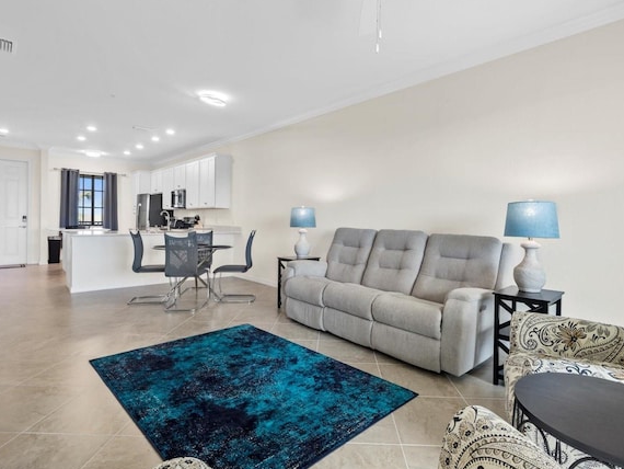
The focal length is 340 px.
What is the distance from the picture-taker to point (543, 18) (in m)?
2.50

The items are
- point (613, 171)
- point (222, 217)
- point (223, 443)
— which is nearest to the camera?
point (223, 443)

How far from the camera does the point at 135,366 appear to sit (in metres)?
2.63

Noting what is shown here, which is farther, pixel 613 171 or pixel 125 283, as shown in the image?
pixel 125 283

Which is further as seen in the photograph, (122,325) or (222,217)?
(222,217)

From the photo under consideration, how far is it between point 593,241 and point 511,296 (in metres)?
0.86

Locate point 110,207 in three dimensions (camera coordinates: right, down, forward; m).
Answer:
(-5.22, -0.70, 8.94)

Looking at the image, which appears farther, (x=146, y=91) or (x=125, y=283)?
(x=125, y=283)

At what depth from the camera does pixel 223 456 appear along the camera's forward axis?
1.65 metres

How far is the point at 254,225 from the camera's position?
6.09m

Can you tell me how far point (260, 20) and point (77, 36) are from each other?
5.40ft

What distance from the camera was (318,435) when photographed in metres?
1.79

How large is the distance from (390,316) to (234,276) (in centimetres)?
449

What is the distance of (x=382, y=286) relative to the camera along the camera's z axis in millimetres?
3348

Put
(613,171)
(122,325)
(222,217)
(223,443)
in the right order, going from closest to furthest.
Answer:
1. (223,443)
2. (613,171)
3. (122,325)
4. (222,217)

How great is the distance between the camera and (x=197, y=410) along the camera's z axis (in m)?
2.04

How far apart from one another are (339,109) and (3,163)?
760cm

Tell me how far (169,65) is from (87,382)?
296 cm

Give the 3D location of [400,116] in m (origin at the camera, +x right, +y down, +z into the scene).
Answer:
(1.00, -1.33, 3.75)

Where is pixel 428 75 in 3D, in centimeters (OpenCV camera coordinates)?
(122, -166, 342)

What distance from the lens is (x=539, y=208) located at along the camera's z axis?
2.26 metres

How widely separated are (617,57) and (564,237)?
1.36 meters

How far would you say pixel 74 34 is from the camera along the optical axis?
9.65 feet
